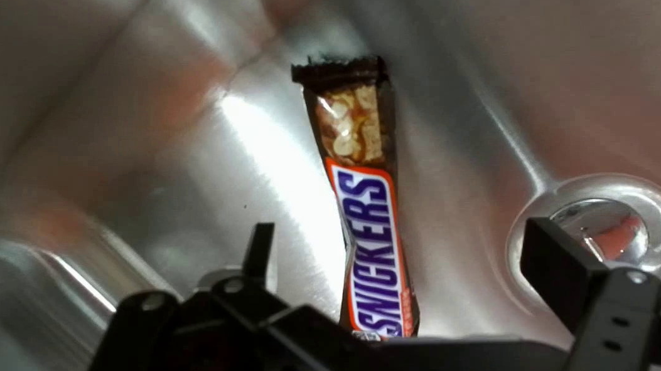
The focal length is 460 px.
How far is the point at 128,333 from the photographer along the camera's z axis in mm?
96

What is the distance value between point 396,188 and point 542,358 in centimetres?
9.0

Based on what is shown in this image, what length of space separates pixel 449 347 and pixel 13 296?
0.598 feet

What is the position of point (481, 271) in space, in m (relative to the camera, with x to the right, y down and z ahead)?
(0.067, 0.039, 0.208)

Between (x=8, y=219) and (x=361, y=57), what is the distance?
156mm

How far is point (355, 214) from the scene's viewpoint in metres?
0.17

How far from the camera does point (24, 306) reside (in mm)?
189

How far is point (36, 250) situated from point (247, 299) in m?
0.13

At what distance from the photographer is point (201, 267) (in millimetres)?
215

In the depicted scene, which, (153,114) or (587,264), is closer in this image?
(587,264)

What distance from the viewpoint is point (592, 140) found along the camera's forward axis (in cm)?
18.1

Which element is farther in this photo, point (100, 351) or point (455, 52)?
point (455, 52)

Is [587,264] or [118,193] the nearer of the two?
[587,264]

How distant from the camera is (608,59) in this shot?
0.17 m

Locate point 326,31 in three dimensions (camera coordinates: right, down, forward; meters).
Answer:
(-0.002, -0.059, 0.177)

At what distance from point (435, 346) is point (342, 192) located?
0.280 feet

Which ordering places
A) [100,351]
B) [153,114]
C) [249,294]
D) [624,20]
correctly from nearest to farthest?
[100,351], [249,294], [624,20], [153,114]

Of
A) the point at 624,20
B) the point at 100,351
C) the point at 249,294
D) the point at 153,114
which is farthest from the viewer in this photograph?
the point at 153,114

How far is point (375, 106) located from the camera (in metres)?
0.16

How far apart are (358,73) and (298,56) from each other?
3.1 cm

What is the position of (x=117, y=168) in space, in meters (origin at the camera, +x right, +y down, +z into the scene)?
(-0.092, -0.007, 0.195)

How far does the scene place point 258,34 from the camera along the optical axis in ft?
0.59

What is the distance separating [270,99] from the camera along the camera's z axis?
0.19m
